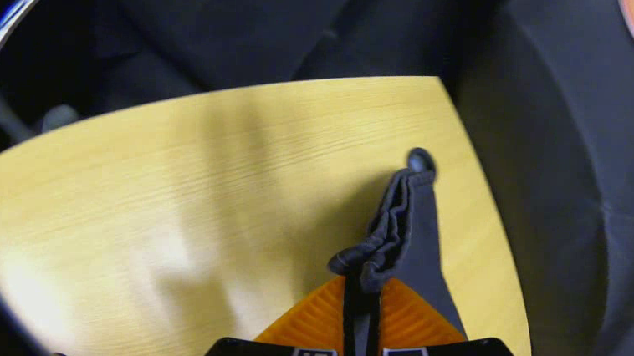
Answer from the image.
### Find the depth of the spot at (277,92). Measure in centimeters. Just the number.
28.8

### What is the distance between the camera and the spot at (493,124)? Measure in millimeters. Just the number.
325

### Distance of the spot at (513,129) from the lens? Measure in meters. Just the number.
0.294

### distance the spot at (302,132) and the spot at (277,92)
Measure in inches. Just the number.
2.4

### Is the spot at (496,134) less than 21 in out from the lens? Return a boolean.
true

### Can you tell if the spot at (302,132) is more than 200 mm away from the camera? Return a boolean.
true

